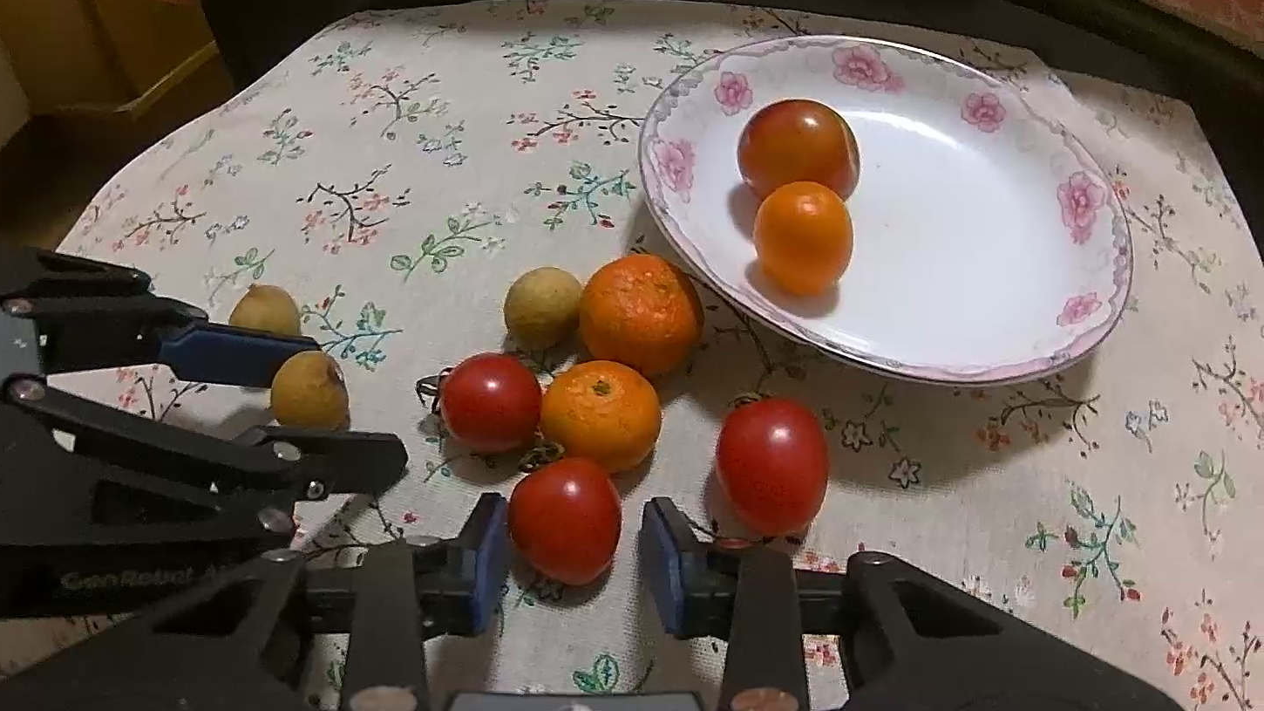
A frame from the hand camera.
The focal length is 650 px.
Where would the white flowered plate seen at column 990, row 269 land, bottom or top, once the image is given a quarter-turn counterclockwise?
top

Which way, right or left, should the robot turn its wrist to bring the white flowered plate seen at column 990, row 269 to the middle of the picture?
right

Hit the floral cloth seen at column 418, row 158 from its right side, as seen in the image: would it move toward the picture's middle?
no

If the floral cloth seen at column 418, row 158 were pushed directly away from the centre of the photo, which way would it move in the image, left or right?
left

